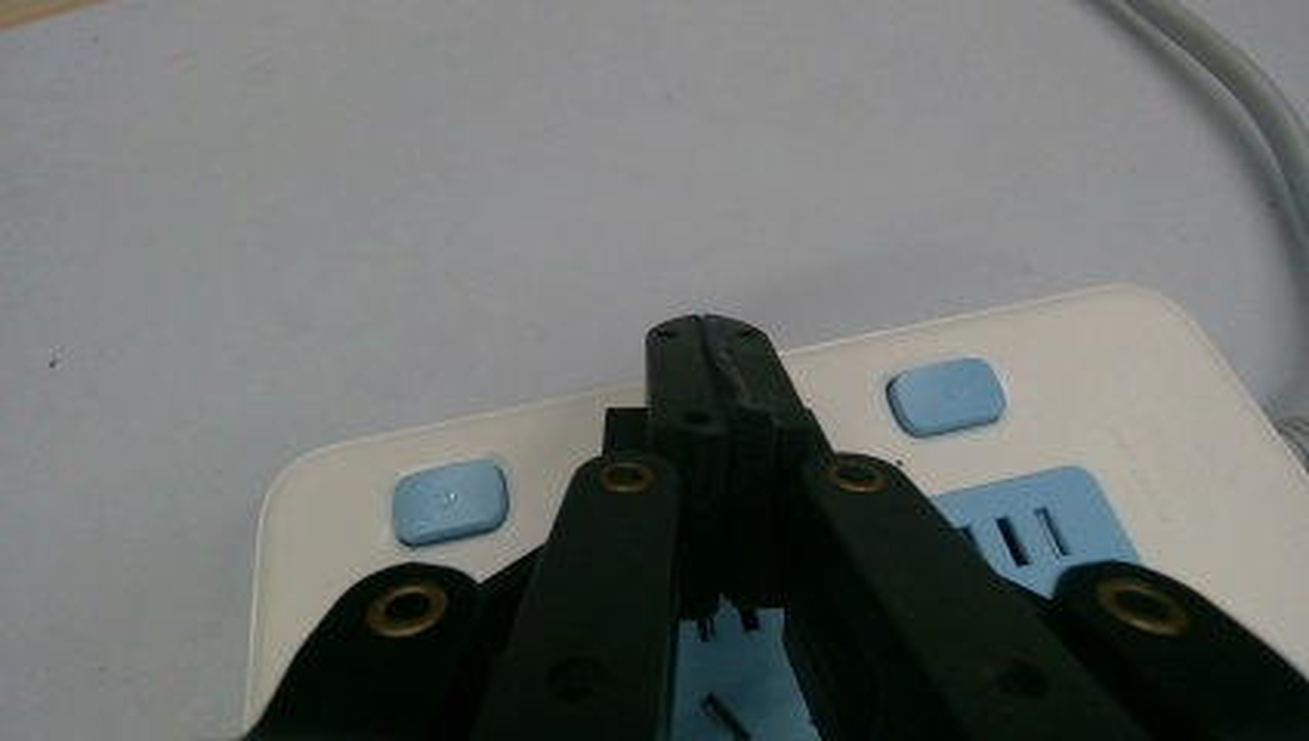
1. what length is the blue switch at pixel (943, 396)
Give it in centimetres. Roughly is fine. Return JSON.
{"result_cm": 2}
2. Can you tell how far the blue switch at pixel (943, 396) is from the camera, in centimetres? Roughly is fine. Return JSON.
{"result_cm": 11}
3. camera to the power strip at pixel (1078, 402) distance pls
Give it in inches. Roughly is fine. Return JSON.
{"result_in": 4}
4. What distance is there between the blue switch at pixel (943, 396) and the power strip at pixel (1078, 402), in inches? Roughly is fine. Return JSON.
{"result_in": 1}
